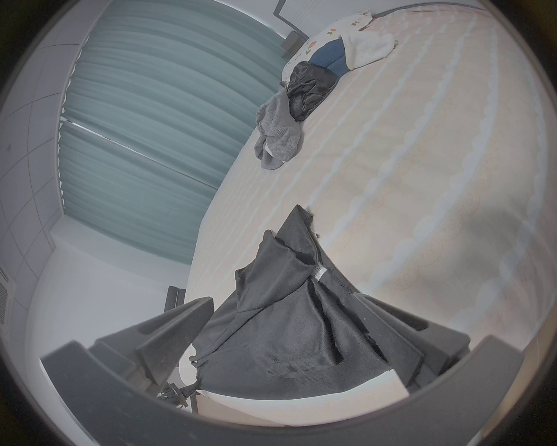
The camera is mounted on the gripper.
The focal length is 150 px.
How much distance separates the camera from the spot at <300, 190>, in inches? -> roughly 10.8 inches
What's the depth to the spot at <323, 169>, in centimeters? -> roughly 24.3 centimeters
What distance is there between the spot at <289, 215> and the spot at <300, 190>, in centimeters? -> roughly 5.4 centimeters
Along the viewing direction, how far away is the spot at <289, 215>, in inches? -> roughly 10.4 inches
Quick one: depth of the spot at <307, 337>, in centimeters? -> roughly 14.0 centimeters
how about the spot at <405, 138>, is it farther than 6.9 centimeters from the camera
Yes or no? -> yes
